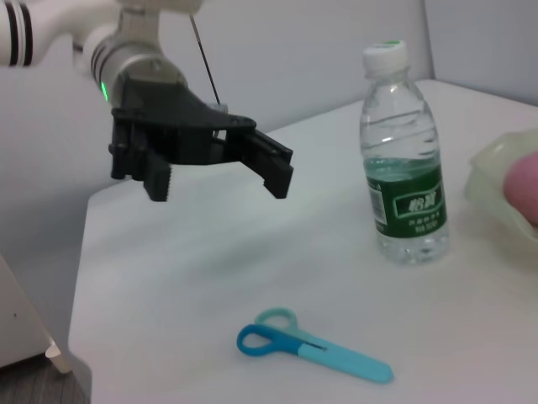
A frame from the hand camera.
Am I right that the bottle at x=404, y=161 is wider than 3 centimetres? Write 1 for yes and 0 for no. 1
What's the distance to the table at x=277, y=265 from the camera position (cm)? 47.8 centimetres
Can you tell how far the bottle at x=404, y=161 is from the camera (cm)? 38.3 centimetres
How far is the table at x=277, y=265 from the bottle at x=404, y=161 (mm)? 161 millimetres
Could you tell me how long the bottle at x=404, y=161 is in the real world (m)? 0.175 metres
